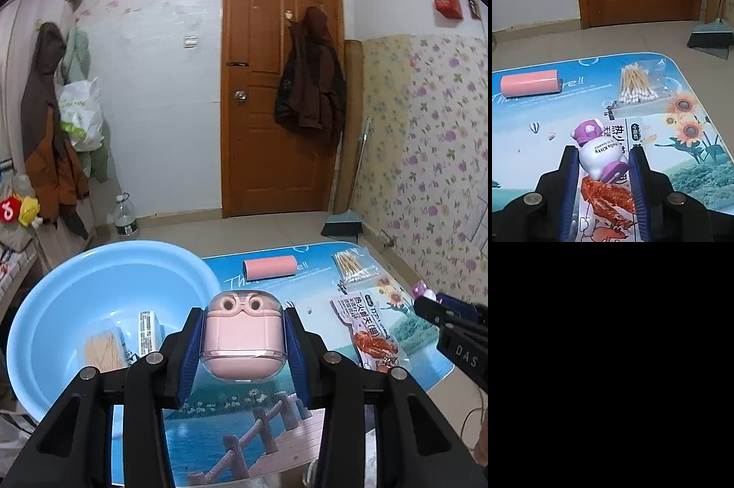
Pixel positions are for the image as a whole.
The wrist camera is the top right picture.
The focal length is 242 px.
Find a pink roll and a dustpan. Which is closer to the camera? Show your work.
Pink roll: pixel (530, 85), depth ≈ 33.6 cm
Dustpan: pixel (710, 42), depth ≈ 135.8 cm
Comparison: 33.6 < 135.8
Answer: pink roll
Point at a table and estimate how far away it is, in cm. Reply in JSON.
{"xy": [492, 134], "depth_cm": 29.2}
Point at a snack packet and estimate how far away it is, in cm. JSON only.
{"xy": [614, 209], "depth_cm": 20.0}
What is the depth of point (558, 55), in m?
1.443
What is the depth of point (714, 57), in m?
1.338
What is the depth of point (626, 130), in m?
0.276
